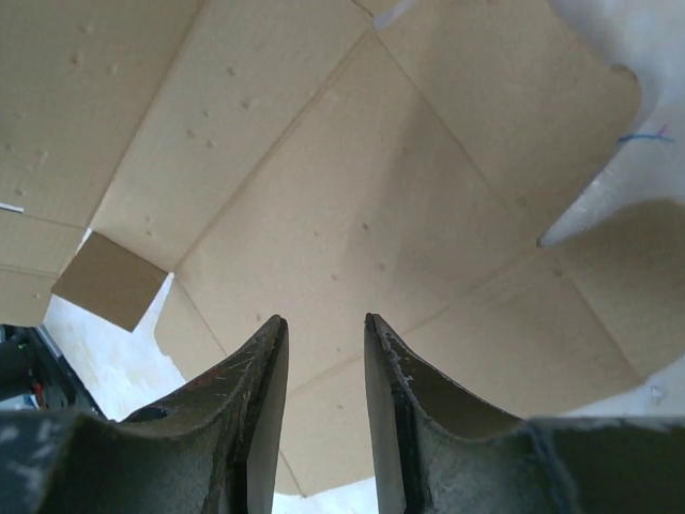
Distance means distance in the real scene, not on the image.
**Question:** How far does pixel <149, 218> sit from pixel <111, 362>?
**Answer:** approx. 21.1 centimetres

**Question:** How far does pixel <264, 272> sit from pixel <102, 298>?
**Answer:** approx. 9.9 centimetres

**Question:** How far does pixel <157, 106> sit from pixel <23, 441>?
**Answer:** approx. 18.8 centimetres

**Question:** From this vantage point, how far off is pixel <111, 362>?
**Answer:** approx. 38.8 centimetres

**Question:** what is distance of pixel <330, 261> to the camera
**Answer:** approx. 19.4 centimetres

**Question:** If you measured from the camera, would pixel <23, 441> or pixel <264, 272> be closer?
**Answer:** pixel <23, 441>

